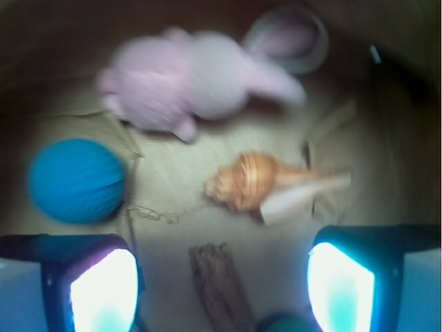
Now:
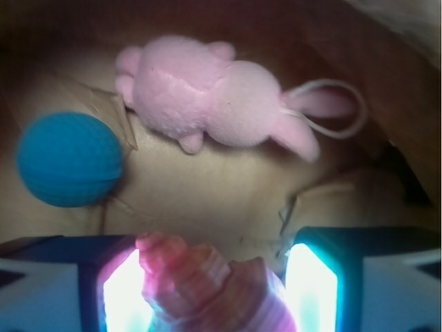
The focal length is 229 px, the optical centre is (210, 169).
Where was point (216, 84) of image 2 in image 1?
[181, 64]
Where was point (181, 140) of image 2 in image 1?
[175, 130]
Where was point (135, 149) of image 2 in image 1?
[142, 156]
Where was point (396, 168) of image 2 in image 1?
[392, 78]
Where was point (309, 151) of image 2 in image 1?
[291, 91]
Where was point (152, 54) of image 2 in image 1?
[120, 63]
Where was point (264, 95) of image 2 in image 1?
[227, 55]
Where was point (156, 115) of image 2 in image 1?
[143, 114]
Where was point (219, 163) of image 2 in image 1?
[220, 142]
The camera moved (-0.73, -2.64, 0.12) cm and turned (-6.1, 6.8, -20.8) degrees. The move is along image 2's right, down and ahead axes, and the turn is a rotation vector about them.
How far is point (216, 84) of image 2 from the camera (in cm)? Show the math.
In image 1: (181, 64)
Lens distortion: small
Without the rotation = (181, 64) rotated by (6.1, -6.8, 20.8) degrees = (198, 23)
Parallax in y = 23 - 84 = -61 px
Pixels from centre = 23 - 169 = -146 px
Depth = (focal length * move down - pixels from centre * move ahead) / parallax = (229 * (-2.64) - (-146) * 0.12) / (-61) = (-604.56 - (-17.52)) / (-61) = -587.04 / (-61) = 9.6 cm
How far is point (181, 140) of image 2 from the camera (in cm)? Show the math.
In image 1: (175, 130)
Lens distortion: small
Without the rotation = (175, 130) rotated by (6.1, -6.8, 20.8) degrees = (167, 88)
Parallax in y = 88 - 140 = -52 px
Pixels from centre = 88 - 169 = -81 px
Depth = (focal length * move down - pixels from centre * move ahead) / parallax = (229 * (-2.64) - (-81) * 0.12) / (-52) = (-604.56 - (-9.72)) / (-52) = -594.84 / (-52) = 11.4 cm
